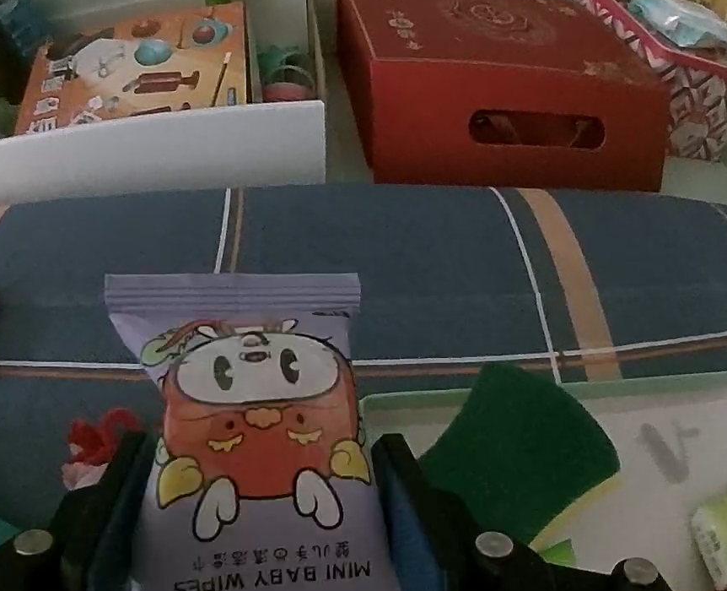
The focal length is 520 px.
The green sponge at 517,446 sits 19.4 cm from the camera.
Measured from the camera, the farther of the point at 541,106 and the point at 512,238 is the point at 541,106.
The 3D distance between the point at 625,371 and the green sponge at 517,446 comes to 13.7 cm.
